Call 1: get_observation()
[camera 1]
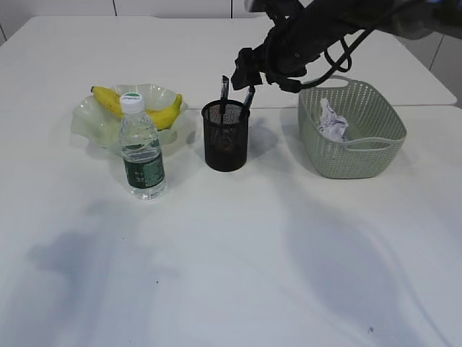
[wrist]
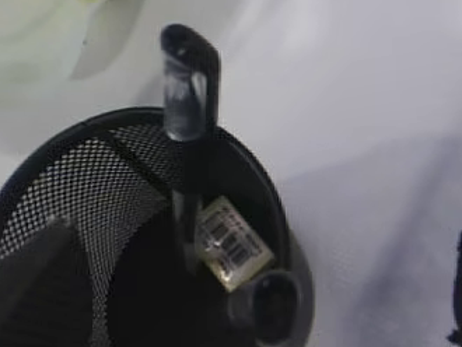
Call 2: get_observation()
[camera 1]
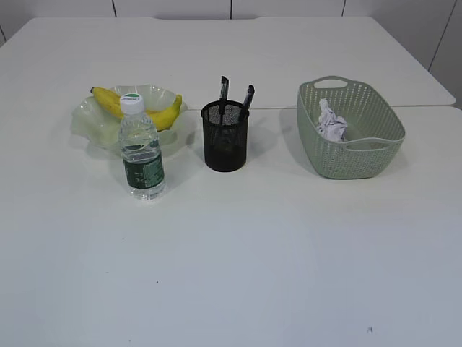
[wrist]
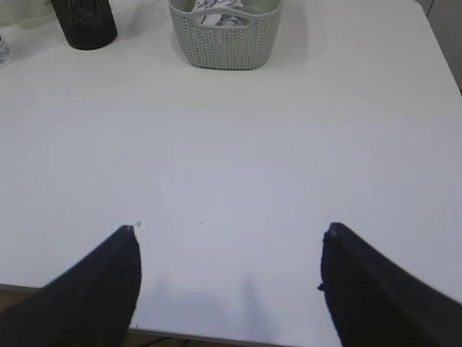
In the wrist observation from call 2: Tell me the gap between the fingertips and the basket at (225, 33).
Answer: ~39.1 cm.
